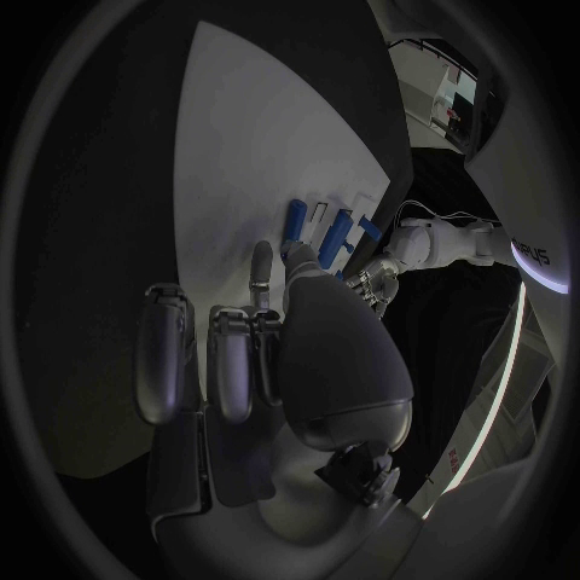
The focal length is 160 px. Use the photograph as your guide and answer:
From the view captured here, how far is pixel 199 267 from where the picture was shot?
106 mm

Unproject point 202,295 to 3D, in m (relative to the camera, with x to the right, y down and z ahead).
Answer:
(-0.068, 0.004, 0.122)

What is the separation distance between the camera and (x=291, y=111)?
0.265 ft

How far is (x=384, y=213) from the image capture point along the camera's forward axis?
0.40m

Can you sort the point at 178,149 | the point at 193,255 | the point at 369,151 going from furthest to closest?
the point at 369,151 → the point at 193,255 → the point at 178,149

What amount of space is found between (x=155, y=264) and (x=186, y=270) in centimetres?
2.2

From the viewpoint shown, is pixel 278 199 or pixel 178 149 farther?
pixel 278 199

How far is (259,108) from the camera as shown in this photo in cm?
6.8

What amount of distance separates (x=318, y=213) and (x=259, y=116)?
0.309 feet

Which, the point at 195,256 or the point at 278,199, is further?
the point at 278,199

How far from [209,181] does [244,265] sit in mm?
69

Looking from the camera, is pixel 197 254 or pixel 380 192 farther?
pixel 380 192

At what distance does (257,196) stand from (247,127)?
40mm

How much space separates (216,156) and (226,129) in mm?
13

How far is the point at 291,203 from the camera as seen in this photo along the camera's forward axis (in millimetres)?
131

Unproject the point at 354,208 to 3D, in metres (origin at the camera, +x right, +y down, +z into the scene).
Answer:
(0.102, -0.097, 0.219)

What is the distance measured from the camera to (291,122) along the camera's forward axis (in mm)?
86

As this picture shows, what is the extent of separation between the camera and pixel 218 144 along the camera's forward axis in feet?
0.22

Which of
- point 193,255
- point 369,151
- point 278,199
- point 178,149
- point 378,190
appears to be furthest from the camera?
point 378,190

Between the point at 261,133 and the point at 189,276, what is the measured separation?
89 mm

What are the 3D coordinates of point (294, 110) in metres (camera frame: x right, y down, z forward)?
(0.005, -0.093, 0.081)

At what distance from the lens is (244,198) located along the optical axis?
0.10 meters

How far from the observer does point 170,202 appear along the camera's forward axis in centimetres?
6.9
